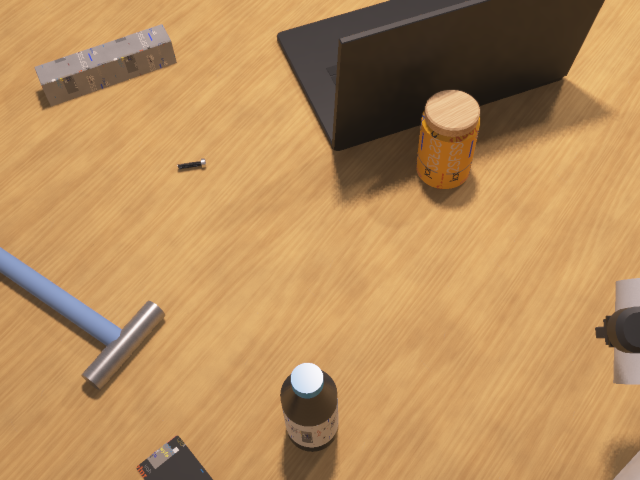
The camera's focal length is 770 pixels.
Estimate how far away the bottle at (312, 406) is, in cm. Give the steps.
Actual size: about 5.3 cm
Opposite edges: (282, 408), (337, 406)
Apparent size = sqrt((337 - 282)^2 + (408 - 406)^2) = 55 px
Depth = focal length * actual size / apparent size = 770 * 5.3 / 55 = 74.2 cm
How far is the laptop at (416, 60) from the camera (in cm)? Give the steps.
Actual size: about 39.8 cm
Opposite edges: (304, 93), (601, 6)
Apparent size = sqrt((601 - 304)^2 + (93 - 6)^2) = 309 px
Depth = focal length * actual size / apparent size = 770 * 39.8 / 309 = 99.2 cm
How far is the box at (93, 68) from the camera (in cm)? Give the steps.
Actual size: about 18.8 cm
Opposite edges: (42, 87), (171, 42)
Apparent size = sqrt((171 - 42)^2 + (87 - 42)^2) = 137 px
Depth = focal length * actual size / apparent size = 770 * 18.8 / 137 = 105.7 cm
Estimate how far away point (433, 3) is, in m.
1.165
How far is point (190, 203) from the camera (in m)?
0.993
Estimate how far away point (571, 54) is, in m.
1.033
